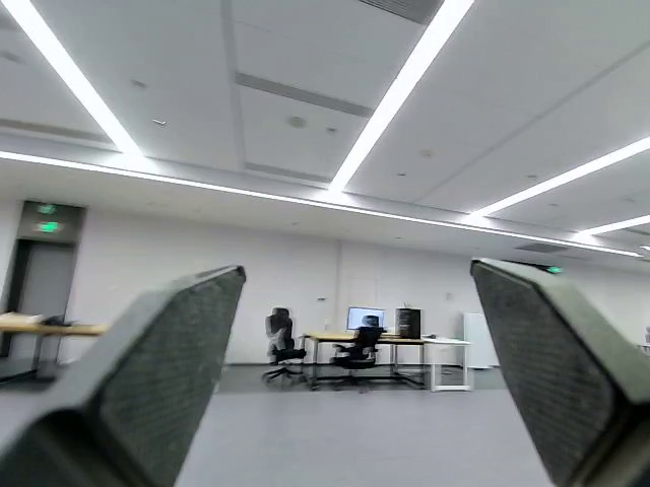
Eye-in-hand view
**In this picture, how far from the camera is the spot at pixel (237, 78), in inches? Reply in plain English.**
The estimated depth of the spot at pixel (237, 78) from the camera is 84.0 in.

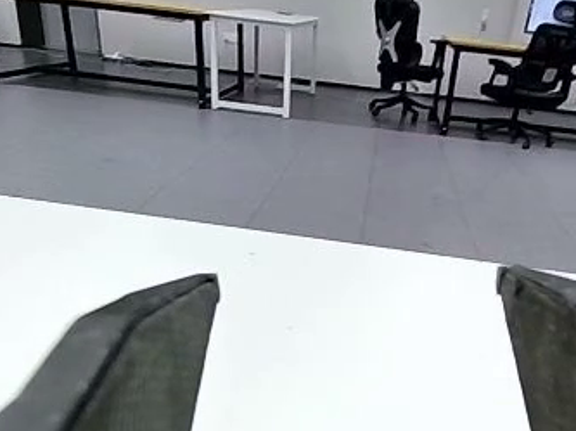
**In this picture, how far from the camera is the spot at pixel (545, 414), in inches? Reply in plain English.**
The estimated depth of the spot at pixel (545, 414) from the camera is 3.0 in.

